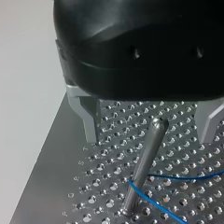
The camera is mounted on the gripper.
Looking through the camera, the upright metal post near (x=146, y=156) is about 21.0 cm away.
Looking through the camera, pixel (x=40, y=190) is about 30.6 cm away.
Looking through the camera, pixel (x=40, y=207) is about 29.5 cm away.
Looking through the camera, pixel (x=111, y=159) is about 33.8 cm away.
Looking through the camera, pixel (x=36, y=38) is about 47.8 cm away.
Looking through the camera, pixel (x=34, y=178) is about 31.4 cm away.
